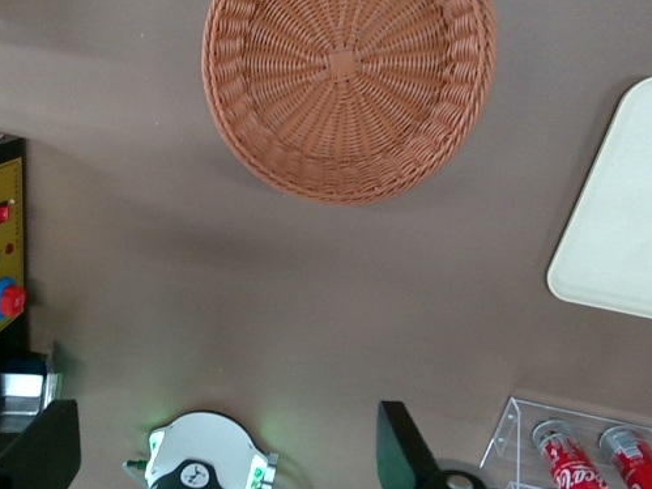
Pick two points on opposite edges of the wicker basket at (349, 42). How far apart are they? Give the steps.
Physical size ≈ 29.4 cm
Edge pixels: (203, 64), (493, 64)
Size in pixels = 493 - 203 = 290 px
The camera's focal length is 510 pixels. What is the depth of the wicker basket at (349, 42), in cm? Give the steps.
Depth = focal length * physical size / size in pixels = 510 * 29.4 / 290 = 51.7 cm
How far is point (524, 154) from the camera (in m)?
0.57
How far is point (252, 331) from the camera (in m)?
0.71
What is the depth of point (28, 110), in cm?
63.3
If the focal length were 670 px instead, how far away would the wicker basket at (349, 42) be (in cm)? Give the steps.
Depth = focal length * physical size / size in pixels = 670 * 29.4 / 290 = 67.9 cm
